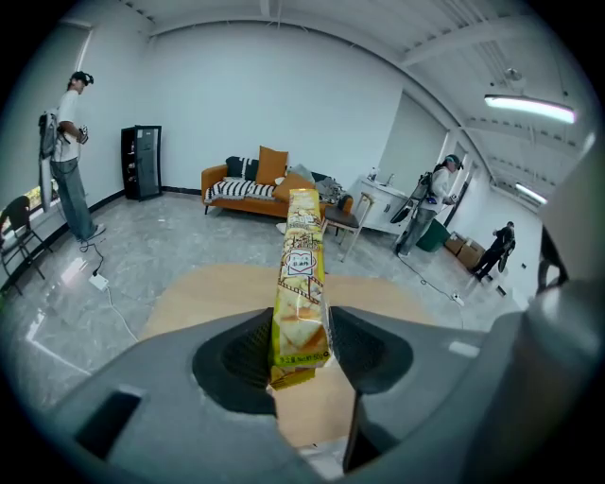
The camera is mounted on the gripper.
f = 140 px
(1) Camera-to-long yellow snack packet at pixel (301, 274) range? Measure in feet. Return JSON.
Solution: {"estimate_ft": 0.3}
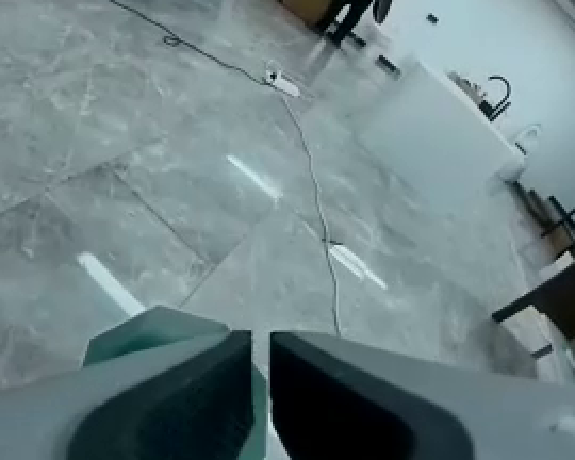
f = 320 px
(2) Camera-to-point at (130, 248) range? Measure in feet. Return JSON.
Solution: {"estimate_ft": 2.2}
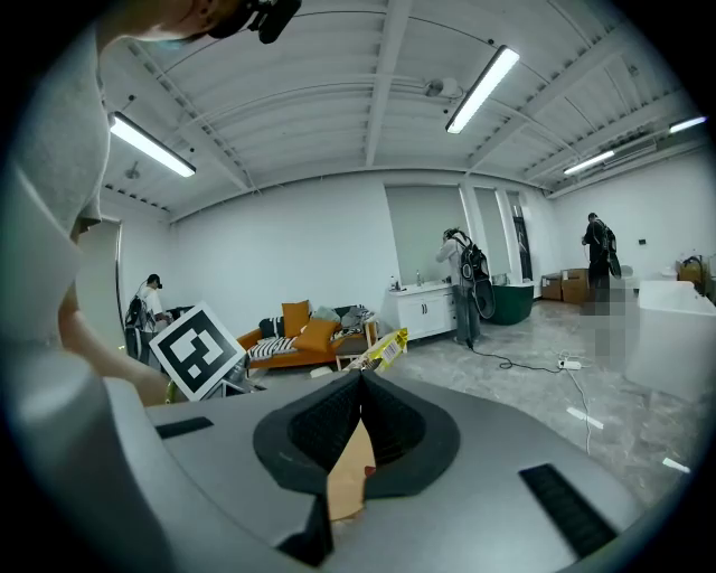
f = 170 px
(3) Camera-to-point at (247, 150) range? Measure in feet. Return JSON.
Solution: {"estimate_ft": 5.1}
